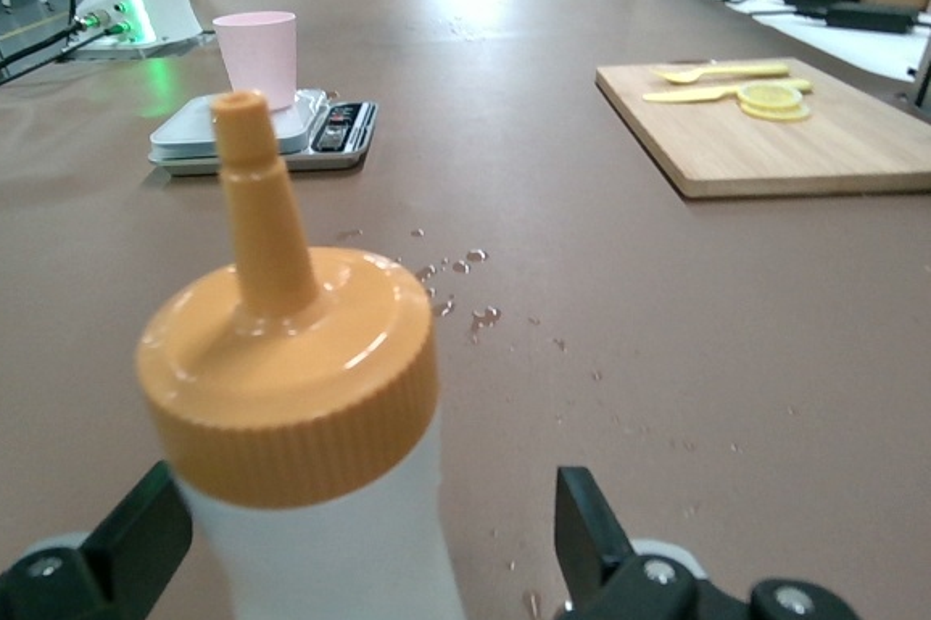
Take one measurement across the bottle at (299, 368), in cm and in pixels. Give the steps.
Actual span ≈ 4.6 cm
Edges: (142, 387), (434, 353)
Span in the image = √((434 − 142)² + (387 − 353)²) = 294 px
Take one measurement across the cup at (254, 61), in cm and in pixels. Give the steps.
Actual span ≈ 6.5 cm
Edges: (224, 61), (295, 61)
Span in the image = 295 − 224 = 71 px
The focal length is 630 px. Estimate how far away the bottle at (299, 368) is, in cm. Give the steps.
Depth = focal length × actual span / span in the image = 630 × 4.6 / 294 = 9.9 cm
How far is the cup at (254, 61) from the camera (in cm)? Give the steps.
Depth = focal length × actual span / span in the image = 630 × 6.5 / 71 = 57.7 cm
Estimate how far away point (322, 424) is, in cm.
9.0
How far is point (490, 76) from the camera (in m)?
0.803
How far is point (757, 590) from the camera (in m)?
0.098
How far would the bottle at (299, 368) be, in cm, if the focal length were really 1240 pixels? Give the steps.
Depth = focal length × actual span / span in the image = 1240 × 4.6 / 294 = 19.4 cm
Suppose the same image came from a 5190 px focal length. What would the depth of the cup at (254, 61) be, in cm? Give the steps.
Depth = focal length × actual span / span in the image = 5190 × 6.5 / 71 = 475.1 cm
